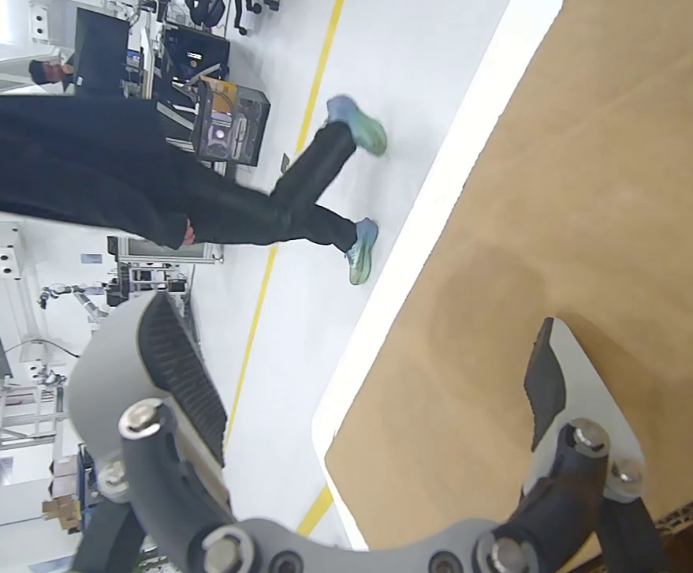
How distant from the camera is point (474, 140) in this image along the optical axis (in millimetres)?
347

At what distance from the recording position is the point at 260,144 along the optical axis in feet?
8.687

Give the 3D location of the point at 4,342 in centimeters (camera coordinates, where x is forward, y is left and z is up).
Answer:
(494.7, 450.0, -72.4)

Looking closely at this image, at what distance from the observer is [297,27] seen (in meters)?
2.166

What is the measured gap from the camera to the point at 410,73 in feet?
4.464

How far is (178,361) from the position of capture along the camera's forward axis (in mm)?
105

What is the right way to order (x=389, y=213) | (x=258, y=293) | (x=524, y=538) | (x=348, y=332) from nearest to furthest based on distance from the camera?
(x=524, y=538) → (x=389, y=213) → (x=348, y=332) → (x=258, y=293)

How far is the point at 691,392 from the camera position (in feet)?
0.290

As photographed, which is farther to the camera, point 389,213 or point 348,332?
point 348,332

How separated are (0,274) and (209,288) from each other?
3.041m

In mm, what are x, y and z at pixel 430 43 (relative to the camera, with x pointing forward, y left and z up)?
(1272, -282, 825)

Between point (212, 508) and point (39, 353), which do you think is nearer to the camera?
point (212, 508)

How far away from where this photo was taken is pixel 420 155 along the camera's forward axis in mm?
1308

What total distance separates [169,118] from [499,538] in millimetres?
2990

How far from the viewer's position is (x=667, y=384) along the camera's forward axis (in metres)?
0.093

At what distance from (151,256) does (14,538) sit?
397.0 centimetres

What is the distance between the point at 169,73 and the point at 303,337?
6.752 feet

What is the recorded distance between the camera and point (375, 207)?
1.534 meters

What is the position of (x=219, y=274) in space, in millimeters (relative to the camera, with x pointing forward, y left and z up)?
(3638, 1197, 114)

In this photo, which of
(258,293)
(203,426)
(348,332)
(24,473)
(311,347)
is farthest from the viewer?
(24,473)

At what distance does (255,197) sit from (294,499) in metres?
1.962

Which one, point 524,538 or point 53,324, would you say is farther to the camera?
point 53,324

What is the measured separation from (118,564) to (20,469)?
254.49 inches
